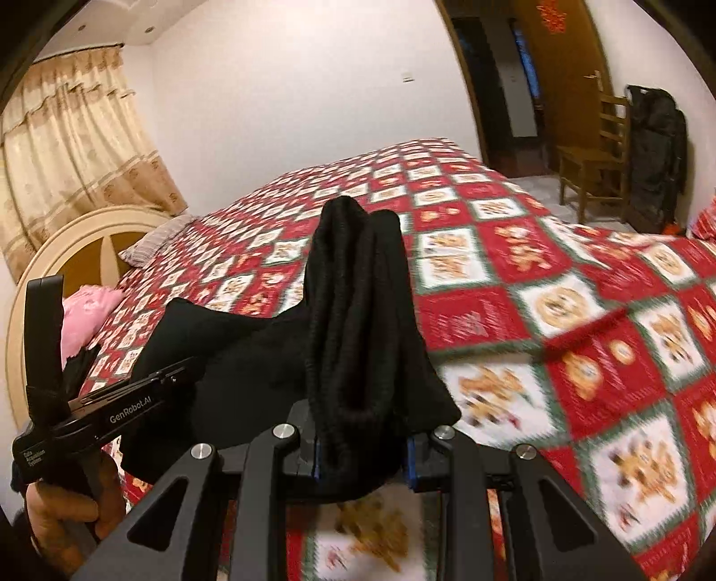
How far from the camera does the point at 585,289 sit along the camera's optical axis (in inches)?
8.07

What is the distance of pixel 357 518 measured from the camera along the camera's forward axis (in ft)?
0.47

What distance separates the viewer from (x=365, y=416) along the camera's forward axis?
0.08 metres

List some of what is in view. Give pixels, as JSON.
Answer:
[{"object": "pants", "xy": [358, 313]}, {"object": "headboard", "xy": [72, 250]}, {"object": "wooden chair", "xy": [595, 165]}, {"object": "black bag", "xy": [658, 148]}]

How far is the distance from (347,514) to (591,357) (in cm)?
21.8

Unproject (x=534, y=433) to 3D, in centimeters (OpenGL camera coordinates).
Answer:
(11.9, -8.7, -14.6)

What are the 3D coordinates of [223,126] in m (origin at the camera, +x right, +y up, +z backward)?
(-1.129, 1.486, -1.683)

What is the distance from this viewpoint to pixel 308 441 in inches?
3.06

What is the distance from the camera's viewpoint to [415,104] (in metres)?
1.70

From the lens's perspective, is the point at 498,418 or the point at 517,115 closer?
the point at 498,418

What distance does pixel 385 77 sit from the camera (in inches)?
61.73

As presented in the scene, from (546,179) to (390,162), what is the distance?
80.49 inches

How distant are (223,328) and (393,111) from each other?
220.8 cm

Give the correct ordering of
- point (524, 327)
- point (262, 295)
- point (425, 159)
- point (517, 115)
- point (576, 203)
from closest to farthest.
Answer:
point (524, 327), point (262, 295), point (425, 159), point (576, 203), point (517, 115)

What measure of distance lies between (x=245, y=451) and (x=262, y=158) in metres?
2.34

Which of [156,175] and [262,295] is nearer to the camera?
[262,295]

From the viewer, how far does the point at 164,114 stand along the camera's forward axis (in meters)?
1.48

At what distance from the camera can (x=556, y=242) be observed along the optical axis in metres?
0.28
